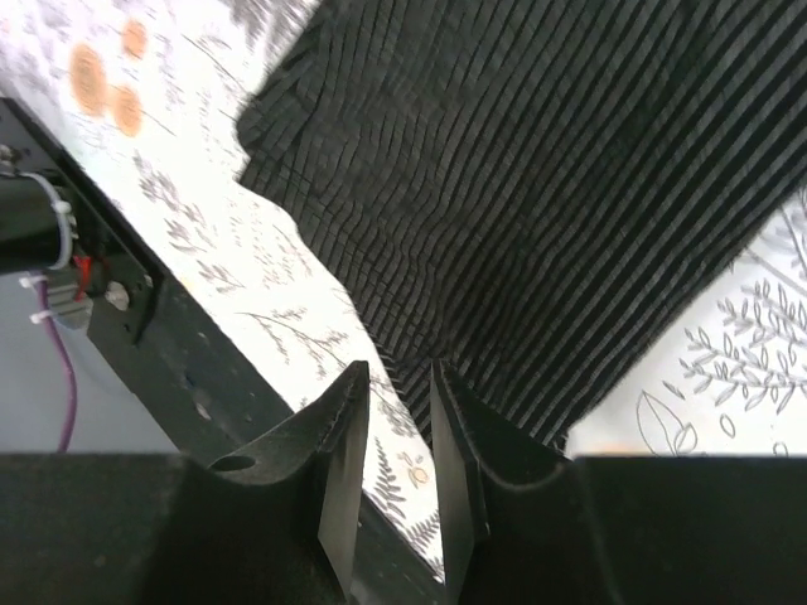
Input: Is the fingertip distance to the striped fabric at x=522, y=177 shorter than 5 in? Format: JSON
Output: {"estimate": true}
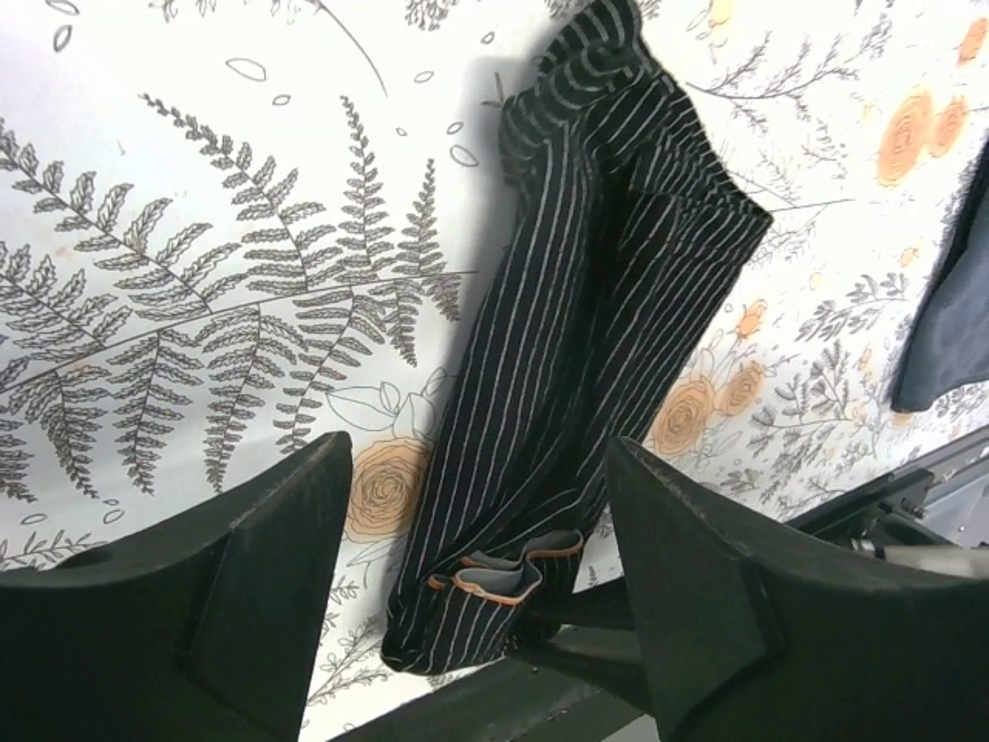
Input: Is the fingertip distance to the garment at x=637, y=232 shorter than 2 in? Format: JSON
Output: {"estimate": false}
